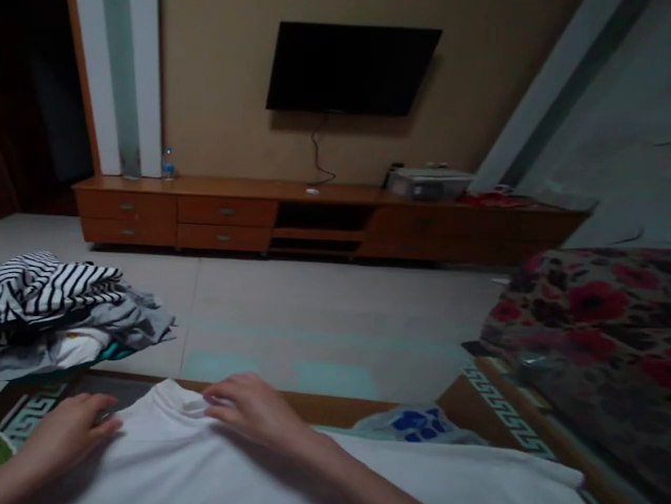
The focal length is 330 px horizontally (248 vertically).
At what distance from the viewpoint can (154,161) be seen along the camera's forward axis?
173.4 centimetres

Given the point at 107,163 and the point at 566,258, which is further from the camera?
the point at 107,163

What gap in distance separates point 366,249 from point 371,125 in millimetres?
877

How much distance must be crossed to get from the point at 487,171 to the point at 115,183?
216.2 cm

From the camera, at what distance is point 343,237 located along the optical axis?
6.456 ft

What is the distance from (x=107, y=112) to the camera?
1508mm

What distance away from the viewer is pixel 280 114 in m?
1.880

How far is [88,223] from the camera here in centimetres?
151.4

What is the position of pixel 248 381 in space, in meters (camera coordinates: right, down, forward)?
(-0.098, 0.207, 0.370)

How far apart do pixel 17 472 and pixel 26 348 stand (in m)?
0.222

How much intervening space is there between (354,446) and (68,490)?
1.098ft

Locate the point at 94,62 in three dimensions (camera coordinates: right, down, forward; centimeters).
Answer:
(-109.7, -120.3, 138.0)

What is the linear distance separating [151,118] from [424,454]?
204.0 centimetres

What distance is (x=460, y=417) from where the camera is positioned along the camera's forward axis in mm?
795

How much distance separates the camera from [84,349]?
1.201ft

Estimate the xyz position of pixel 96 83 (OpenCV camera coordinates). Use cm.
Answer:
(-113.3, -111.8, 142.7)

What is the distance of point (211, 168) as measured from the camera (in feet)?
6.228

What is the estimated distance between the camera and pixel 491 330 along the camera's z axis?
1.390 metres

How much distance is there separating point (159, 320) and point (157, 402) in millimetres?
214
